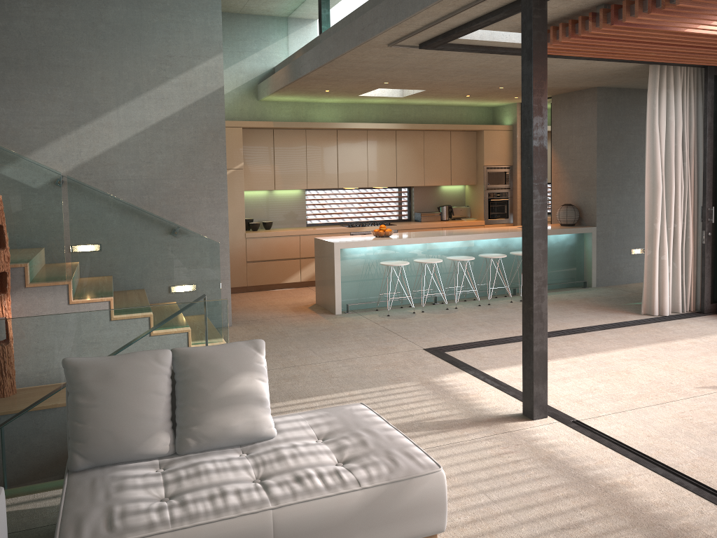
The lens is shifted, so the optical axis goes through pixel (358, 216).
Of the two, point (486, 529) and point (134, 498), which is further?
point (486, 529)

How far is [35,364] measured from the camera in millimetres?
3357

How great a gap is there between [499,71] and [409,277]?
9.39 ft

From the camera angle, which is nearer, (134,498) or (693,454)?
(134,498)

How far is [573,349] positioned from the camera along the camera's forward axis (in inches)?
237

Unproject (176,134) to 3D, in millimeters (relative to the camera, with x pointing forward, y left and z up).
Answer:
(6876, 2027, 921)

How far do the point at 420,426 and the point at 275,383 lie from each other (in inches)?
57.3

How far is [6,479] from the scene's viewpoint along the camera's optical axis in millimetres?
3333

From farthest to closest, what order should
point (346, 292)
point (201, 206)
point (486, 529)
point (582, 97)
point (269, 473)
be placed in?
point (582, 97)
point (346, 292)
point (201, 206)
point (486, 529)
point (269, 473)

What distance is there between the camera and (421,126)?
1028 centimetres

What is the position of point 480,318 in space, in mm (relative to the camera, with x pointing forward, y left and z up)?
(7348, -1451, -1203)

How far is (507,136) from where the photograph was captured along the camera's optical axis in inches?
430

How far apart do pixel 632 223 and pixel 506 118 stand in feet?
9.68

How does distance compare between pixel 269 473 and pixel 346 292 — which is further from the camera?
pixel 346 292

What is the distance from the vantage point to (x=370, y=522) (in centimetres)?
260

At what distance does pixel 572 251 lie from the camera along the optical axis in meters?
9.22

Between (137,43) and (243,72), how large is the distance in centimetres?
315

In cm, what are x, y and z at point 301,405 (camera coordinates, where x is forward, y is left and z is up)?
(464, 43, -141)

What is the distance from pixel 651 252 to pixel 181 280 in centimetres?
533

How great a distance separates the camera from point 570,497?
324 centimetres

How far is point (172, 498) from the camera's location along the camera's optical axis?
2.56 m

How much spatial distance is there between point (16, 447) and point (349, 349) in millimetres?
3300

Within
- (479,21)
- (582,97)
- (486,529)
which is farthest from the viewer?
(582,97)
